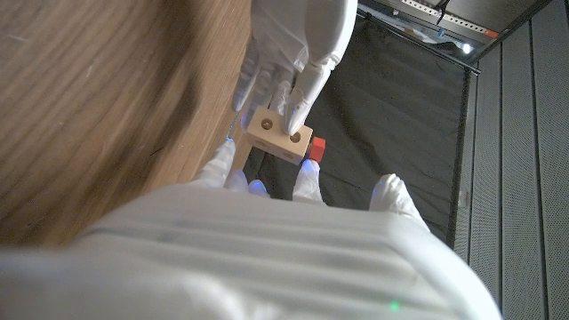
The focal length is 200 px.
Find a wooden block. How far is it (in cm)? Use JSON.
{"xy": [268, 137], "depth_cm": 19.2}
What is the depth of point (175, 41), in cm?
21.3
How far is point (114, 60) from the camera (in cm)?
15.9
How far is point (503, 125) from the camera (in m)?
1.39
